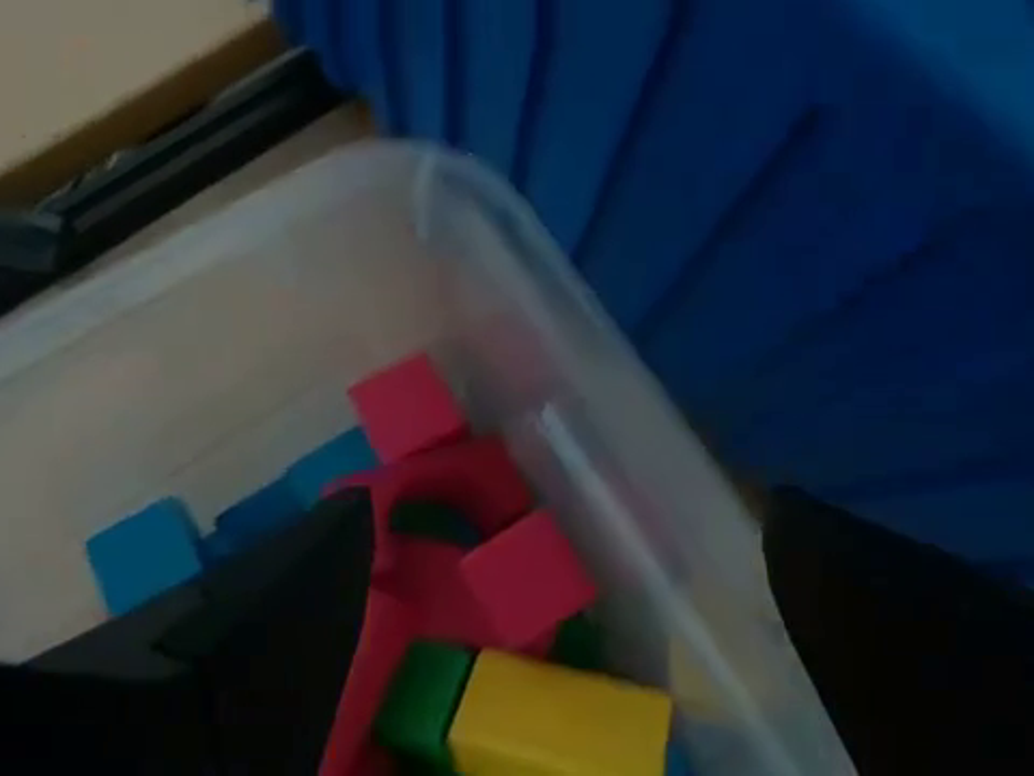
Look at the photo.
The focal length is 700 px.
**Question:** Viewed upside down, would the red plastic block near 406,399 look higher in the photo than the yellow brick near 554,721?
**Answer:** No

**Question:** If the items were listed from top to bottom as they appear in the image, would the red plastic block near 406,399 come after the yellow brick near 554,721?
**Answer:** No

